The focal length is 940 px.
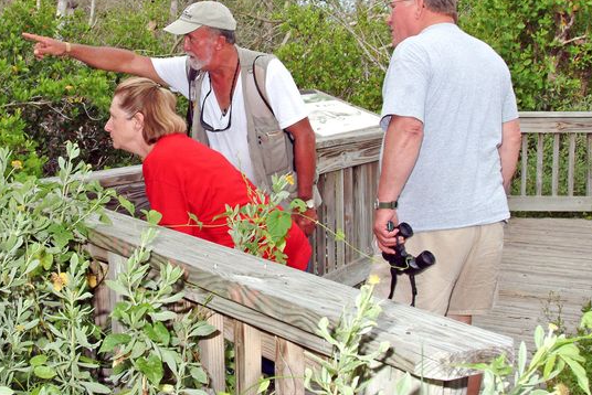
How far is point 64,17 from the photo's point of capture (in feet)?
22.1

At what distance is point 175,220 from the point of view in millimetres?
3202

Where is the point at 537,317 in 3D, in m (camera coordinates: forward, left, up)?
(6.10, -1.48, -0.74)

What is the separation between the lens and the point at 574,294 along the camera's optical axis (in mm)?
6602

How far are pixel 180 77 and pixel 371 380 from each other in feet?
8.88

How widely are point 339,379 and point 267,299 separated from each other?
36cm

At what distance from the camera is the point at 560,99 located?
1034 cm

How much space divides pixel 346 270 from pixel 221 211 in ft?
10.1

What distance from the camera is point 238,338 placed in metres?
2.17

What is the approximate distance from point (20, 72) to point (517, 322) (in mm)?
3336

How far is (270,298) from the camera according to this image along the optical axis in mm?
2012

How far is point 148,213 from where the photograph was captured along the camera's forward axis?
2.40 m

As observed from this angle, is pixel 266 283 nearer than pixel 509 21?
Yes

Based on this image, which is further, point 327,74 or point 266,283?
point 327,74

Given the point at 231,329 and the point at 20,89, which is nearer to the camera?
the point at 231,329

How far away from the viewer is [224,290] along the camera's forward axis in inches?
83.9

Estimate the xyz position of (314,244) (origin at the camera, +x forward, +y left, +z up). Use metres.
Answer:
(5.74, -0.10, -0.28)

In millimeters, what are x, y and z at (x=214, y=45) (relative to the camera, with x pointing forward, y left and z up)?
(3966, 345, 645)

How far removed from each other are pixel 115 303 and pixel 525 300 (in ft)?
15.1

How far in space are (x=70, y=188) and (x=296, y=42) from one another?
26.2 feet

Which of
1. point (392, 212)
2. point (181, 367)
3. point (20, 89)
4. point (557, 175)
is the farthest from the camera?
point (557, 175)

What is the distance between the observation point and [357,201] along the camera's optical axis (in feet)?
20.8

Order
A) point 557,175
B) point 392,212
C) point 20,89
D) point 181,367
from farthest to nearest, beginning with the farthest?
point 557,175 > point 20,89 > point 392,212 > point 181,367
